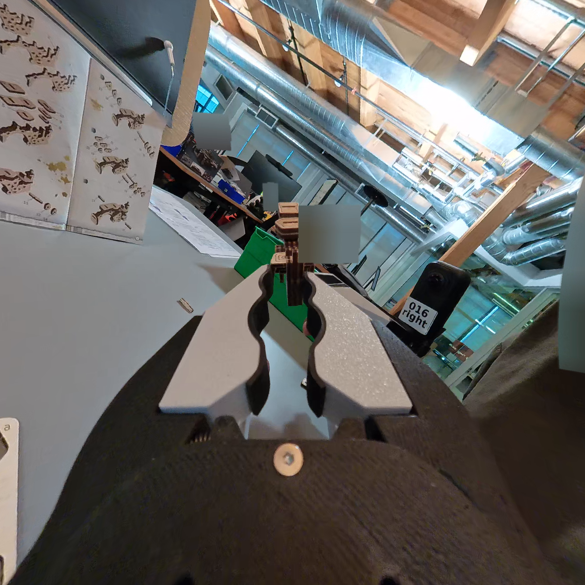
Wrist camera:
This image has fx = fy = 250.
the spot at pixel (477, 96) vs the spot at pixel (173, 51) nearer:
spot at pixel (173, 51)
the assembly at (289, 272) or the spot at pixel (363, 380) in front:
spot at pixel (363, 380)
camera range to the spot at pixel (53, 480) (mm):
104
depth to the spot at pixel (86, 341) (mm):
165
range to the spot at pixel (45, 73) (mm):
203
measured distance the assembly at (289, 272) to the spot at pixel (173, 51) (mm):
381
